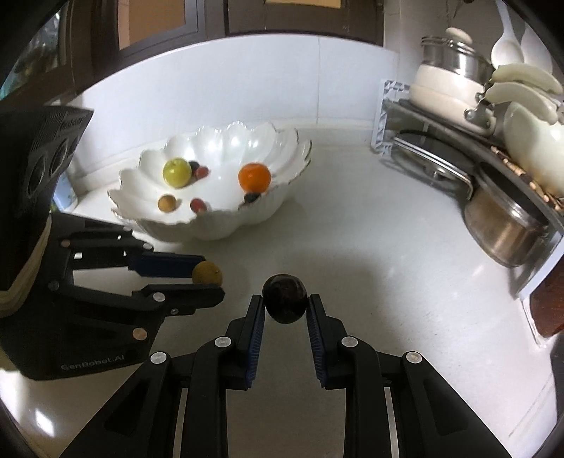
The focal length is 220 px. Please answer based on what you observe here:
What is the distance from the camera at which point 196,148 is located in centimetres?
35.0

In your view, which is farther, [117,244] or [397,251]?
[397,251]

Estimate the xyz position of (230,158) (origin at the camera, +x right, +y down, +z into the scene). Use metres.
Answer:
(-0.098, -0.150, 0.359)

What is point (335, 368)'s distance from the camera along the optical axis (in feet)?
0.23

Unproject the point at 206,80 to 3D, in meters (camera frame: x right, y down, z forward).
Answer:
(-0.149, -0.304, 0.305)

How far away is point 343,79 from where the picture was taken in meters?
0.34

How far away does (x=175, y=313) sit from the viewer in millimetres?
107

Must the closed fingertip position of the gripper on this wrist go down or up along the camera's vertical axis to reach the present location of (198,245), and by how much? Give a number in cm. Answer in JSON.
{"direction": "up", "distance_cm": 3.3}

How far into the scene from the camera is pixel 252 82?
12.90 inches

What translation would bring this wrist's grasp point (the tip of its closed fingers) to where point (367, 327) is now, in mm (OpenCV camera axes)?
(69, 37, 38)

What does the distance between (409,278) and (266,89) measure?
0.40 metres

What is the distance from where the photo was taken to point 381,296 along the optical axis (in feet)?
0.62

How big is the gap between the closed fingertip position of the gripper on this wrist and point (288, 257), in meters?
0.10

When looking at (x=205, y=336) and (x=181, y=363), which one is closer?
(x=181, y=363)

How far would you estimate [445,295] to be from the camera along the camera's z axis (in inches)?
7.14

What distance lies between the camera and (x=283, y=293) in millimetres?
113

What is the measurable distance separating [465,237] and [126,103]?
0.66 metres

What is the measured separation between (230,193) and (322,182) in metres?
0.14

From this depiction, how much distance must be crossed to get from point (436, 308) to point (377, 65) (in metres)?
0.46

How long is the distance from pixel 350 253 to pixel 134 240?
0.20m

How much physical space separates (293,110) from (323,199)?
229 mm

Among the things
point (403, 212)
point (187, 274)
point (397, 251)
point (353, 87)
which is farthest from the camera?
point (353, 87)

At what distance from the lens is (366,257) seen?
0.22m

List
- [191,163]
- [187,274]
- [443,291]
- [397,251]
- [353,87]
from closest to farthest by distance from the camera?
[187,274] < [443,291] < [397,251] < [191,163] < [353,87]

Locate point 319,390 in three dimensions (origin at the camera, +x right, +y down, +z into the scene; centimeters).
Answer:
(2.5, 11.0, 13.3)

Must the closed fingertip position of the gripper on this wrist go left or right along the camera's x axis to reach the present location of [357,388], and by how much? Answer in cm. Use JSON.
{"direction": "right", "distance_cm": 2.1}

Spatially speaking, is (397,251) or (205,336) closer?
(205,336)
